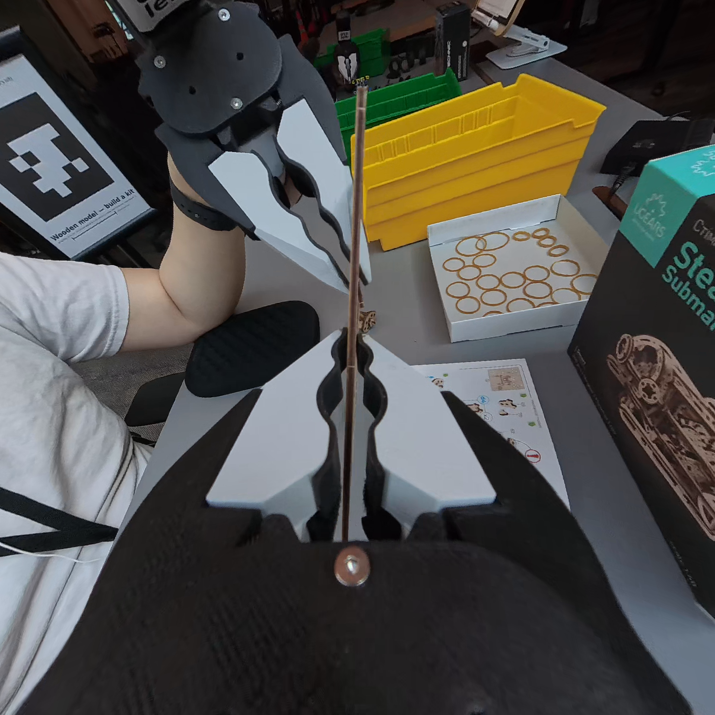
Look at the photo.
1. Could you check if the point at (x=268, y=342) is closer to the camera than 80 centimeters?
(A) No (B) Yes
B
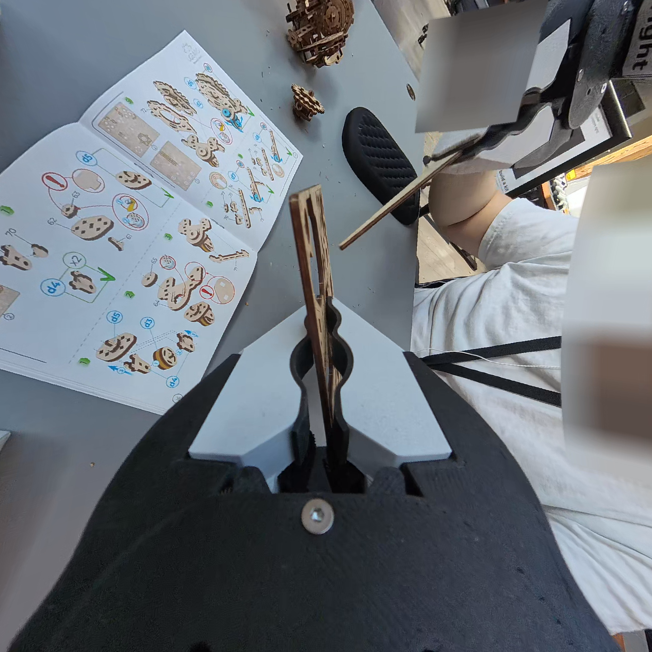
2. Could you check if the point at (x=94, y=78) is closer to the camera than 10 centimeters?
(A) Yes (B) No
B
